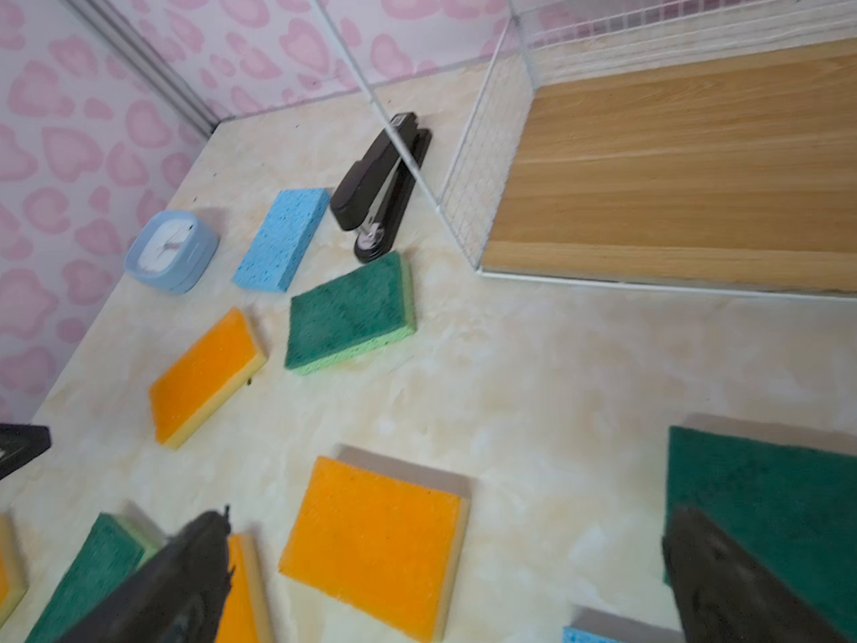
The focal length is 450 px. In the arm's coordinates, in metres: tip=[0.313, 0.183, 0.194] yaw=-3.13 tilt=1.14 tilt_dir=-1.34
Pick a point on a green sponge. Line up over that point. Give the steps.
Green sponge: at (828, 543)
Spot straight below the gripper: (598, 585)
Error right in the image ≈ 0.101 m
Error up in the image ≈ 0.010 m
Image right, in the arm's axes = (cos(yaw), sin(yaw)) = (cos(-3.13), sin(-3.13)) = (-1.000, -0.012)
Image up, in the arm's axes = (-sin(yaw), cos(yaw)) = (0.012, -1.000)
Move = error right × image right + error up × image up = 0.101 × (-1.000, -0.012) + 0.010 × (0.012, -1.000) = (-0.101, -0.011) m
Target = tip + move = (0.313, 0.183) + (-0.101, -0.011) = (0.212, 0.172) m
Distance to move = √((-0.101)² + (-0.011)²) = 0.102 m
Lined up to begin with (within 0.02 m)? 0.102 ≥ 0.02, so no
